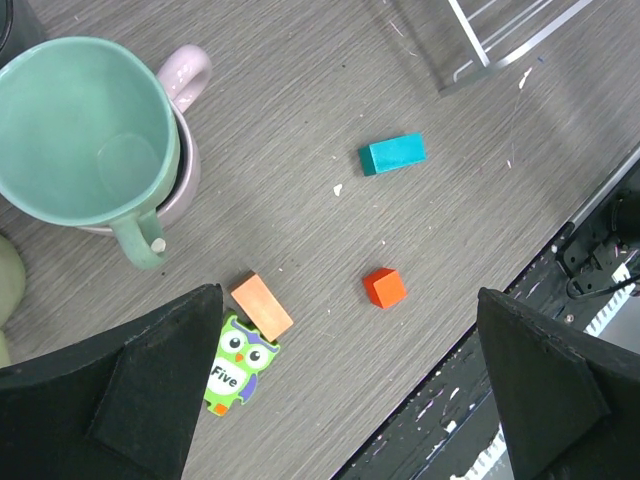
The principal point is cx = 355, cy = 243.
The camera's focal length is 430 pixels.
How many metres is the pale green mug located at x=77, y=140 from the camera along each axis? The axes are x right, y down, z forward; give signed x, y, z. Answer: (-0.155, -0.057, 0.239)
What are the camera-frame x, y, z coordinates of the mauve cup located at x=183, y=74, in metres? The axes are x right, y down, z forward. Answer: (-0.101, -0.099, 0.251)
